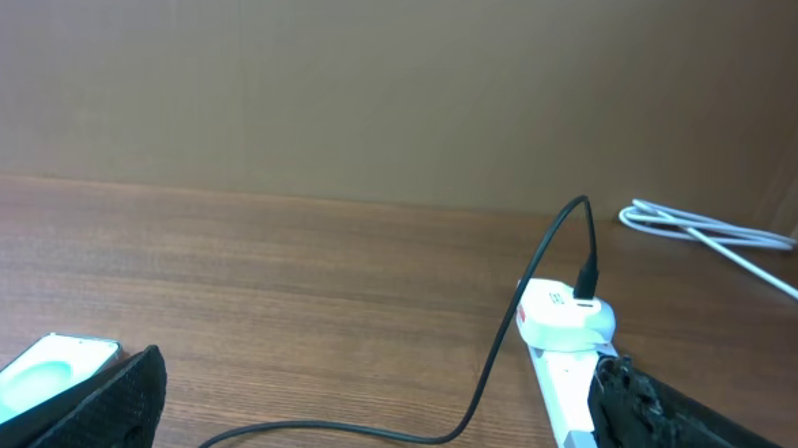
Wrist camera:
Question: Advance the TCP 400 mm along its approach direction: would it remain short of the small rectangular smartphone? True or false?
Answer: False.

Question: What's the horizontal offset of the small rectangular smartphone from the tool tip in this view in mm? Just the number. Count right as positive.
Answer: -238

